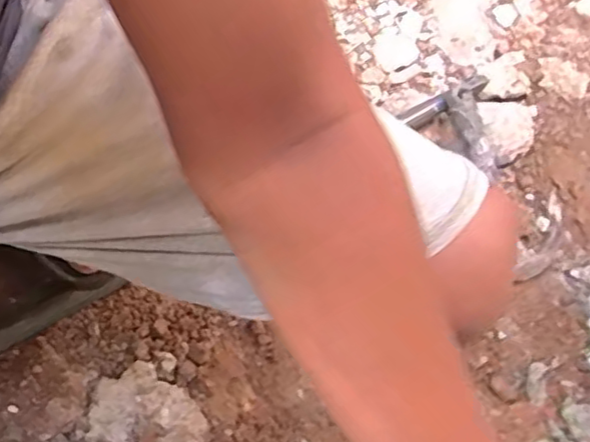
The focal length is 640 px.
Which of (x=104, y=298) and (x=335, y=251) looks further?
(x=104, y=298)

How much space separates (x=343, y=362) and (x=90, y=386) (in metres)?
0.399

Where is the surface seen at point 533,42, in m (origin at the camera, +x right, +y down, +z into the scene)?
(0.315, -0.248, 0.978)

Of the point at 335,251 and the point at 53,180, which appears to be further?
the point at 53,180

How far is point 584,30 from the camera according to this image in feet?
3.277

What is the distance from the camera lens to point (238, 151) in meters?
0.269

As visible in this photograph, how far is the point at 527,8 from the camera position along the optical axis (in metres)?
0.999

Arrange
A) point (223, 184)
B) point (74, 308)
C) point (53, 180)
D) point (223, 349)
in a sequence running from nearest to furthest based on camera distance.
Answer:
point (223, 184), point (53, 180), point (74, 308), point (223, 349)

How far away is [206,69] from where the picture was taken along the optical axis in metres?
0.234

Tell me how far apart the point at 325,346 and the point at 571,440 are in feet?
1.851

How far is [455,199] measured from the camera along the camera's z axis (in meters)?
0.390

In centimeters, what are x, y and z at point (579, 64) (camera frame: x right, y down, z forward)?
(37.1, -21.4, 97.6)

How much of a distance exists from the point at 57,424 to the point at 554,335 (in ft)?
1.894

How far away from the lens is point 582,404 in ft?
2.664

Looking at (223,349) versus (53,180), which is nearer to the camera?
(53,180)

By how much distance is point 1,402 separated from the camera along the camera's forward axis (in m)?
0.584

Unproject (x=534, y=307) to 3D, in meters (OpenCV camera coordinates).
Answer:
(0.271, 0.103, 0.843)

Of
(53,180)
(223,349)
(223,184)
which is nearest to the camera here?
(223,184)

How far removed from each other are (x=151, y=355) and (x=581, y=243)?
0.552m

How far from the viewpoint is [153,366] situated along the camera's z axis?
645 mm

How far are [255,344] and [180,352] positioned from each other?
0.088 m

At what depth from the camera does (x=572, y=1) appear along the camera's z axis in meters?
1.011
